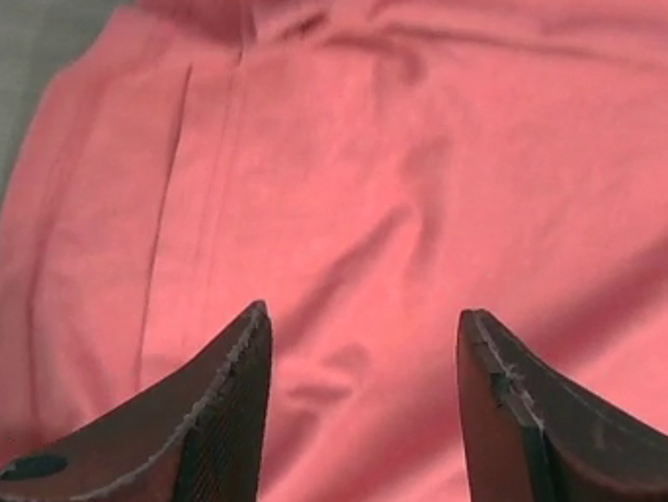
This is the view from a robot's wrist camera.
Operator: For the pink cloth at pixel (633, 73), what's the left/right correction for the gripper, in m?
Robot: About 0.104 metres right.
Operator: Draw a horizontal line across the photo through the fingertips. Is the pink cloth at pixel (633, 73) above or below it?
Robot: In the photo, the pink cloth at pixel (633, 73) is above the fingertips.
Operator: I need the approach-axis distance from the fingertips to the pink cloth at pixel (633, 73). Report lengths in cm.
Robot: 16.0 centimetres forward.
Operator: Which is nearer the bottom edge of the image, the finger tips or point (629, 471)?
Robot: Point (629, 471) is nearer the bottom of the image than the finger tips.
